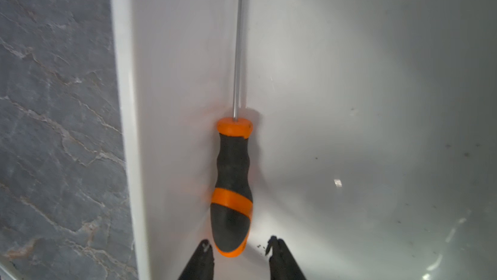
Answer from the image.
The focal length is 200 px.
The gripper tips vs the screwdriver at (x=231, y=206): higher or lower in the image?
Lower.
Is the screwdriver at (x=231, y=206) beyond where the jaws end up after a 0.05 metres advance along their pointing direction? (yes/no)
No.
